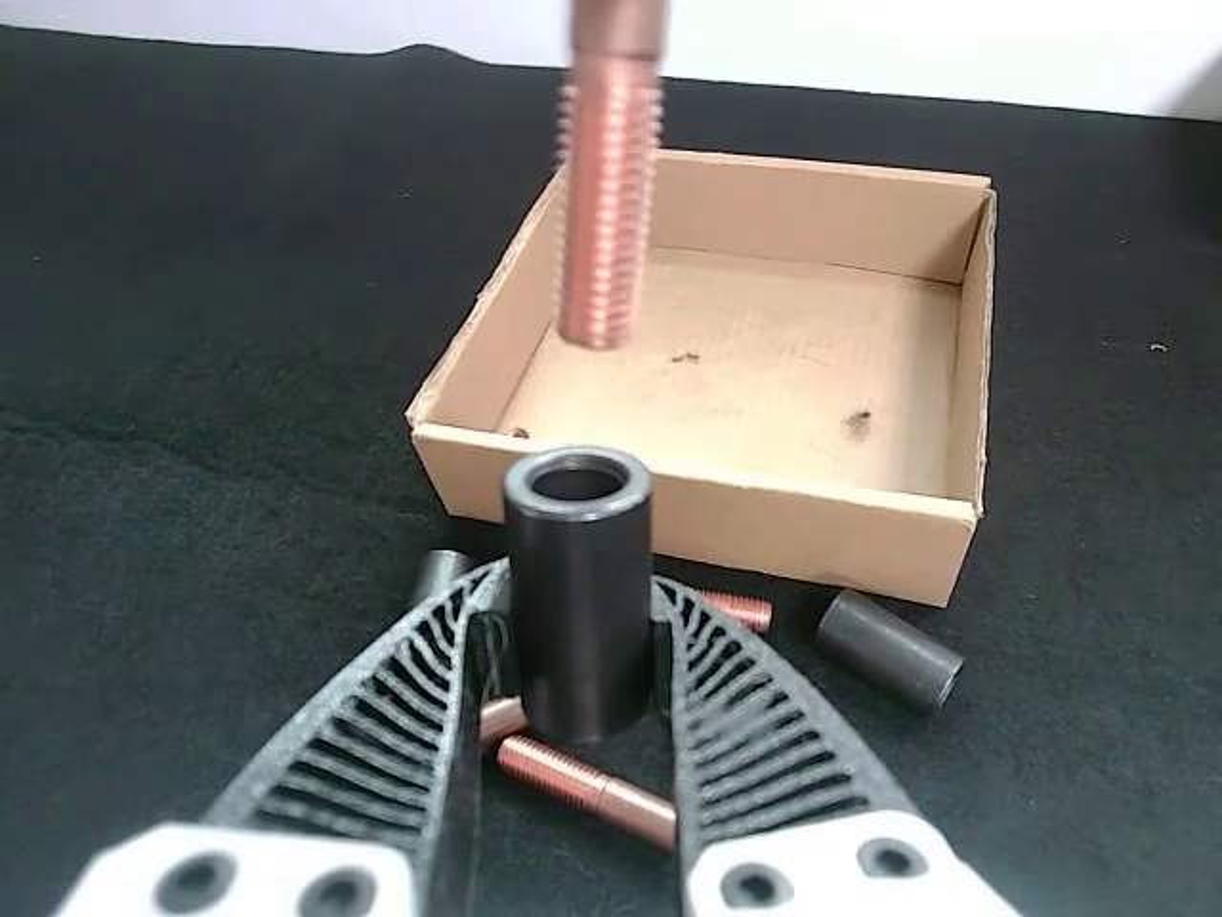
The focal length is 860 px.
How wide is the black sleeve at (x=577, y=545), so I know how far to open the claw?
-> 0.019 metres
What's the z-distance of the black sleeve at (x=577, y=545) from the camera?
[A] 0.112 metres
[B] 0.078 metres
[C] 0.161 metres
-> [A]
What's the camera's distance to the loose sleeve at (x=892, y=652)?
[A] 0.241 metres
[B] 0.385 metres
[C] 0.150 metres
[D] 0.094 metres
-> [A]
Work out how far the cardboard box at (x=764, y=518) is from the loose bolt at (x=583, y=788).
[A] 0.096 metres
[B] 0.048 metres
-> [A]
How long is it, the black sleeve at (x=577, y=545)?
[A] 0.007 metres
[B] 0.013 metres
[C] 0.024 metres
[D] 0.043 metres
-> [D]
